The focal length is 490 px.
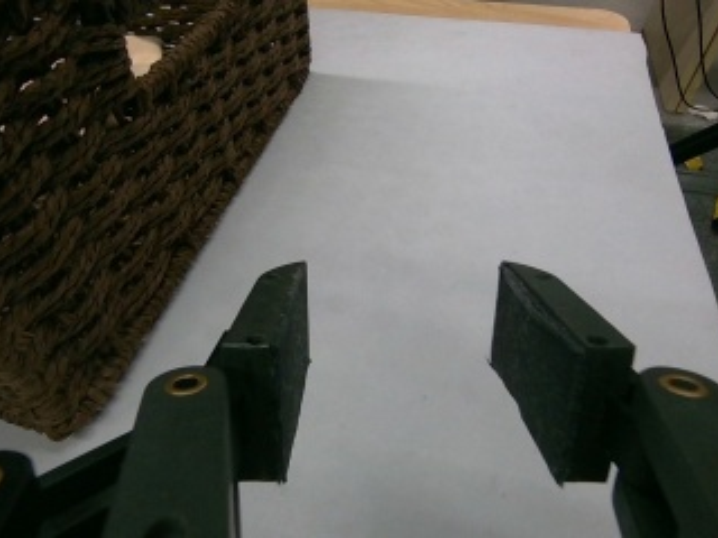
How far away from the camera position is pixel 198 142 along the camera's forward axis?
21.0 cm

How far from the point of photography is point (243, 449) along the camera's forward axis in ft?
0.25

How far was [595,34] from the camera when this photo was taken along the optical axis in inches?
14.59

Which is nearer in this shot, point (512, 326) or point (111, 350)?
point (512, 326)

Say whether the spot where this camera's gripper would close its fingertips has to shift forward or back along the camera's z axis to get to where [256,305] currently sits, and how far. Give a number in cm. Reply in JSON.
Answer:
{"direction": "back", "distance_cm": 2.6}

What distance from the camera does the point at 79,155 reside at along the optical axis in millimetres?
147

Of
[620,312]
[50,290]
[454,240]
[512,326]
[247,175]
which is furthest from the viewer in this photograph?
[247,175]

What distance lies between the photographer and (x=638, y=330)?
0.19 m

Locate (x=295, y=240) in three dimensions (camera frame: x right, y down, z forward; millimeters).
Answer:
(-30, -13, 227)

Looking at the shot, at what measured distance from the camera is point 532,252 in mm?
219

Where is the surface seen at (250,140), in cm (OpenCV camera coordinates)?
(-5.7, -6.8, 25.8)

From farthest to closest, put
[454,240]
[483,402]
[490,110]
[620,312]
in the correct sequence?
[490,110]
[454,240]
[620,312]
[483,402]

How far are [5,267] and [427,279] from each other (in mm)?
147

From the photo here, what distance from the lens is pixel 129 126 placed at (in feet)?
0.54

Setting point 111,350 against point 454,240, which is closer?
point 111,350

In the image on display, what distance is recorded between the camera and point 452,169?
0.26 m

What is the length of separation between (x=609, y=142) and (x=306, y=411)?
0.744ft

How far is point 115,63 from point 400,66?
0.23m

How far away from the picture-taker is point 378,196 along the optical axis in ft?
0.81

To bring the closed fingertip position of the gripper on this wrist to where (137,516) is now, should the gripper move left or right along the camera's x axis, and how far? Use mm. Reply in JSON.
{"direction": "left", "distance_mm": 31}

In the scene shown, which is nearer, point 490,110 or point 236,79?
point 236,79

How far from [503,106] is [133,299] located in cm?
24.1

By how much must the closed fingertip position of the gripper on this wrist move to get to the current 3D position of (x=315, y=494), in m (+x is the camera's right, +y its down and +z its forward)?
(-0.023, 0.064, 0.039)

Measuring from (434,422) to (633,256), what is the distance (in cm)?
12.3

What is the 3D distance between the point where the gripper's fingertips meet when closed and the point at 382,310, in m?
0.09

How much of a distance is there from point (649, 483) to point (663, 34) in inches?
68.42

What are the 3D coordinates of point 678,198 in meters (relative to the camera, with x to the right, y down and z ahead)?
(0.160, -0.035, 0.242)
